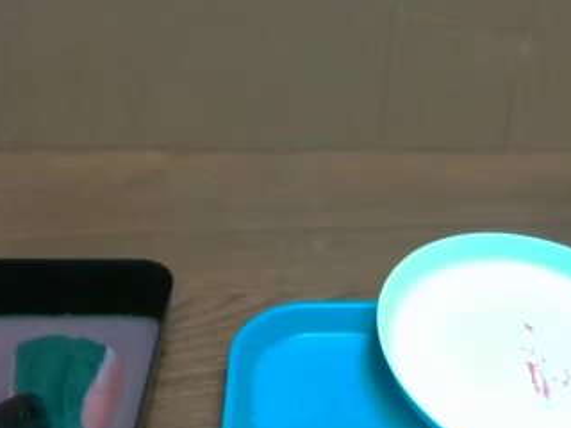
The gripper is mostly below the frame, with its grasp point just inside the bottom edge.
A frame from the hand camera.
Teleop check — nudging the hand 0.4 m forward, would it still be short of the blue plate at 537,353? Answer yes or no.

no

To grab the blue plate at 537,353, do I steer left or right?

From what I can see, right.

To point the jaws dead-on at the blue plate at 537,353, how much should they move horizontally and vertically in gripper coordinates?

It's 0.121 m to the right and 0.147 m down in the gripper's frame.

